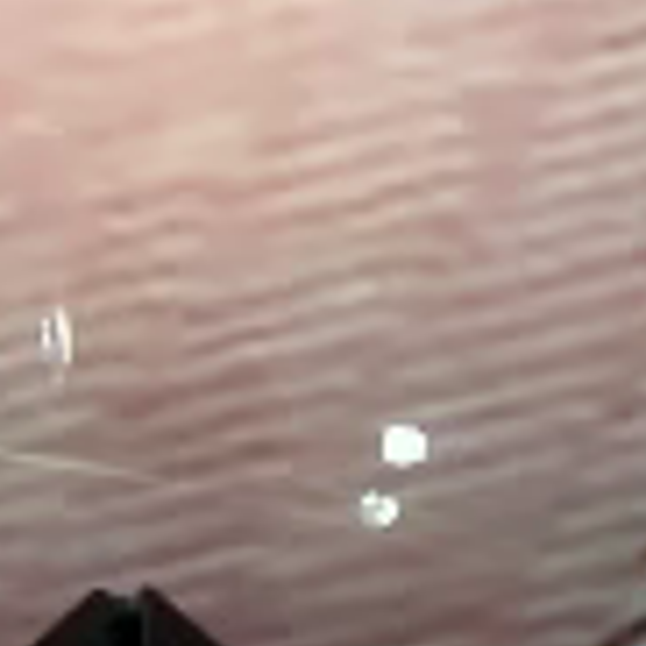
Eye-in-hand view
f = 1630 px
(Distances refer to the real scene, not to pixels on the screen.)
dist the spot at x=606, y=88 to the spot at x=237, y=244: 2.4 inches
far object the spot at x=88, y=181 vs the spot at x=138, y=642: The spot at x=88, y=181
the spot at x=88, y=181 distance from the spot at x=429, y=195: 2.1 inches
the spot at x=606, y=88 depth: 10.2 inches
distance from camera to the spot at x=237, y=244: 9.9 inches
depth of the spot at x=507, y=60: 10.0 inches
